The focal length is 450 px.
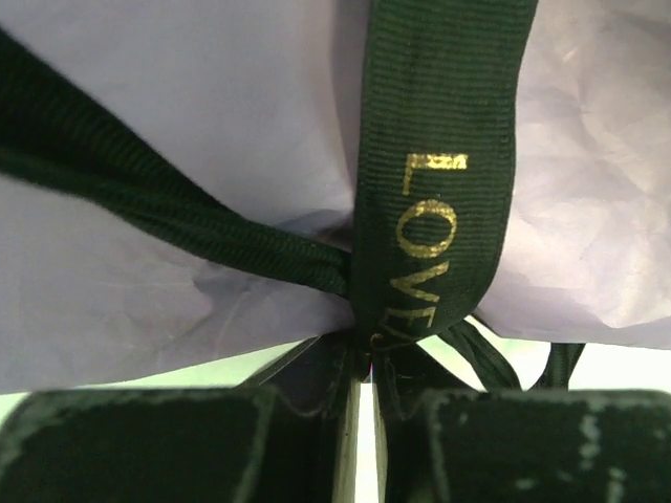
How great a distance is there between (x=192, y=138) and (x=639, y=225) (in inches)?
4.32

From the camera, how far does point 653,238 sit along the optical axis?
108mm

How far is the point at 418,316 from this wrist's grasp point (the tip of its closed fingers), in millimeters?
42

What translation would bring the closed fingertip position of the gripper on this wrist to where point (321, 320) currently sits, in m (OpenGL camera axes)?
(-0.014, 0.000, 0.027)

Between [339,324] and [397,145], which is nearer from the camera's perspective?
[397,145]

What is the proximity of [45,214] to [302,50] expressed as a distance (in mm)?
74

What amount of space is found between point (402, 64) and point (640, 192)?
70mm

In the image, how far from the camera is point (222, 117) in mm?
98

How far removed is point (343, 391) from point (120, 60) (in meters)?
0.077

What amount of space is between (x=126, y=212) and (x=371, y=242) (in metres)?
0.057

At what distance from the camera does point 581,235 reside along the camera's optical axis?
0.107 m

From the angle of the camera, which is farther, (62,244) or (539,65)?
(62,244)

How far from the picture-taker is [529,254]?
0.107 metres

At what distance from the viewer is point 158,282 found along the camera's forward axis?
0.398ft

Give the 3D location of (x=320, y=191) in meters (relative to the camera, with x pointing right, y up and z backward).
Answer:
(-0.003, 0.014, -0.105)

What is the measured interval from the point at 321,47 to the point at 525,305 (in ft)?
0.265

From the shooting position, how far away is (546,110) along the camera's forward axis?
0.098 metres

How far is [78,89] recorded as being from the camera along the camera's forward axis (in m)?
0.096

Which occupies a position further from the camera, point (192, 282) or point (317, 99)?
point (192, 282)

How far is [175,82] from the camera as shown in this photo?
94mm

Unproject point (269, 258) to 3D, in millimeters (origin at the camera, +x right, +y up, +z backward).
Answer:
(-16, -2, -110)

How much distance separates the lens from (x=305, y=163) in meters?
0.102

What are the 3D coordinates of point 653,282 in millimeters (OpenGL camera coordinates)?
(84, -8, -112)

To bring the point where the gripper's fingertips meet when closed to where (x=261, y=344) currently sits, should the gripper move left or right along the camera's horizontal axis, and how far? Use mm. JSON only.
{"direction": "left", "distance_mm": 30}
